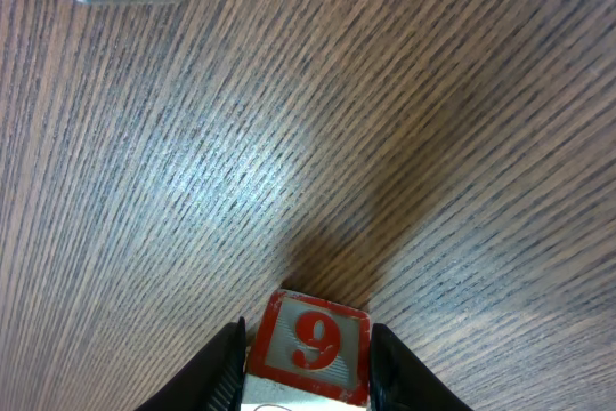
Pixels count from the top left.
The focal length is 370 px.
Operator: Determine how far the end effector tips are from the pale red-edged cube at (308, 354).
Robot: 0.5 cm
